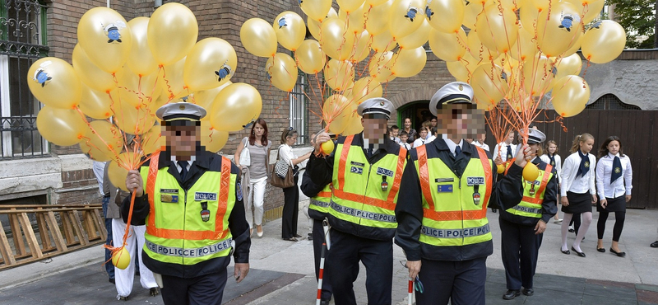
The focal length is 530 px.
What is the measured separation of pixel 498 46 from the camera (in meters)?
5.04

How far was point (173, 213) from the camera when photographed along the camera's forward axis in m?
3.44

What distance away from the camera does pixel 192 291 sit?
11.6 feet

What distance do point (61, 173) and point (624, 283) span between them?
25.9ft

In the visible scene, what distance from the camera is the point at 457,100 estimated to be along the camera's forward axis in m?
3.79

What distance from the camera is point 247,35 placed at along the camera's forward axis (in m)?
5.74

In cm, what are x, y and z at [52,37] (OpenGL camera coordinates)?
(-403, 167, -765)

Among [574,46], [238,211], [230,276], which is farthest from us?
[230,276]

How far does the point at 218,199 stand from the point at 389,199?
1.52 meters

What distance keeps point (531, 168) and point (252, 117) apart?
2.15 meters

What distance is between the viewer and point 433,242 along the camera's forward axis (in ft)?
12.3

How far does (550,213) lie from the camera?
19.4 ft

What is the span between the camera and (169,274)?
3457 millimetres

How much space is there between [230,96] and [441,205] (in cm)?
176

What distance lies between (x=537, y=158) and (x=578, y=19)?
201cm

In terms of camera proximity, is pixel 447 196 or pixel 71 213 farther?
pixel 71 213

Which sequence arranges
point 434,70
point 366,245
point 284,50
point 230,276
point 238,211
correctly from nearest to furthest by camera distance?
point 238,211
point 366,245
point 230,276
point 284,50
point 434,70

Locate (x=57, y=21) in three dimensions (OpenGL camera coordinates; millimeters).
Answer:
(-3966, 1902, -7668)

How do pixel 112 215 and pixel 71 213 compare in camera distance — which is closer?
pixel 112 215

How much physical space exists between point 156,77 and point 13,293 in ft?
11.7

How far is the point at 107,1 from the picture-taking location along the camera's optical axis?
8594 mm

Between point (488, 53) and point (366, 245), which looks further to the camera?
point (488, 53)

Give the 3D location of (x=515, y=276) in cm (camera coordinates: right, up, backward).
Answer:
(214, -142, -604)
